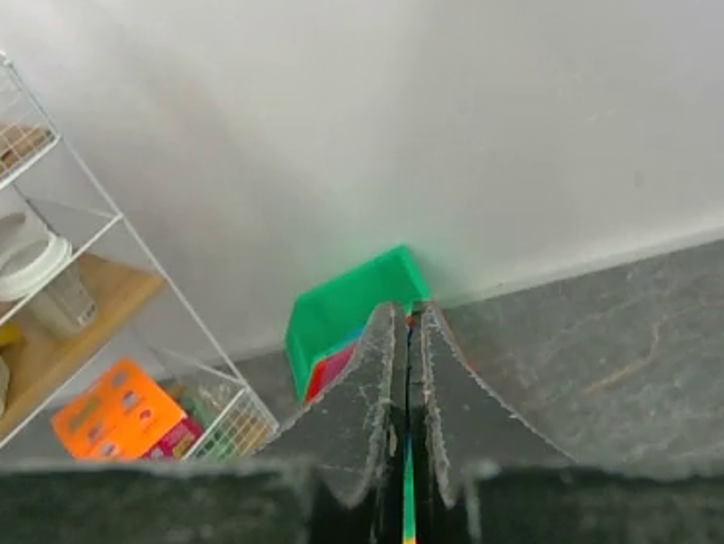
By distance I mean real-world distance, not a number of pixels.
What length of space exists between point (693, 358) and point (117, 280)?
55.1cm

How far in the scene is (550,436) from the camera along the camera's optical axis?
0.085 meters

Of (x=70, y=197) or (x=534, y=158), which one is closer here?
(x=534, y=158)

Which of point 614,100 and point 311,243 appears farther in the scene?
point 311,243

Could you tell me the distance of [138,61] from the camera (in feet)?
2.508

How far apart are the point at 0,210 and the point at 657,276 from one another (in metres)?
0.752

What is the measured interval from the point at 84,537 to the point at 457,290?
900mm

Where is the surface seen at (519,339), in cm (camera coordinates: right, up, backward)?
(17.1, -7.2, -81.7)

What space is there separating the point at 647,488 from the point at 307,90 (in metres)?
0.766

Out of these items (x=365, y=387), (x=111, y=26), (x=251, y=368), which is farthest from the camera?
(x=251, y=368)

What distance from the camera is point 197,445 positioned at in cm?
77.9

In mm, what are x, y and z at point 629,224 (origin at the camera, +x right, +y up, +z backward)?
(305, 54, -843)

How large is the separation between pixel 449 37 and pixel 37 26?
40.2 cm

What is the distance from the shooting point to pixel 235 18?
0.726m

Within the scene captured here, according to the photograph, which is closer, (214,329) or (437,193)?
(437,193)

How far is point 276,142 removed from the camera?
32.04 inches

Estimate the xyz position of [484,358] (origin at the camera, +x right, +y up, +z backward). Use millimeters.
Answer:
(133, -93, -818)

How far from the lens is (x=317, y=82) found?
76.3 cm

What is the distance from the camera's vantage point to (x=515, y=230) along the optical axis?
0.863 m

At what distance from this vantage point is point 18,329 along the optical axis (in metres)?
0.692

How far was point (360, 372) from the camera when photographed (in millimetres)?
111

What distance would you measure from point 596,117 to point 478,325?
263 millimetres

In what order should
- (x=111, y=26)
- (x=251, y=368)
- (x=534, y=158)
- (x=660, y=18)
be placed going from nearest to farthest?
1. (x=660, y=18)
2. (x=111, y=26)
3. (x=534, y=158)
4. (x=251, y=368)
